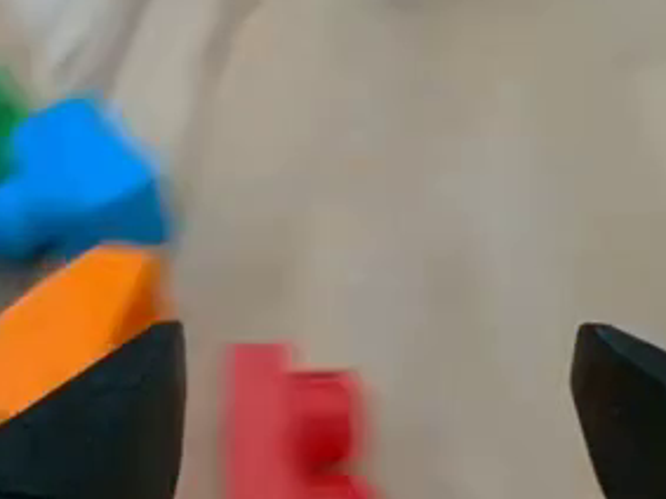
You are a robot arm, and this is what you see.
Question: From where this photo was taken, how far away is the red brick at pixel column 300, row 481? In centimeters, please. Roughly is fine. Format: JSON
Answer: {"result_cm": 19}

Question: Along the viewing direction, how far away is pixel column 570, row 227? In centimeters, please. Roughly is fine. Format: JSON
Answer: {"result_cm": 28}

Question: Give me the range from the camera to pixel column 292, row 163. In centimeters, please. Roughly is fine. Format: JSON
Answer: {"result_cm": 31}

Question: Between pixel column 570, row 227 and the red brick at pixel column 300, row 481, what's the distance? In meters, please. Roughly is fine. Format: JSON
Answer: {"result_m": 0.15}

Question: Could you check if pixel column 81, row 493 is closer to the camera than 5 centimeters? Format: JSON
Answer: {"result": false}

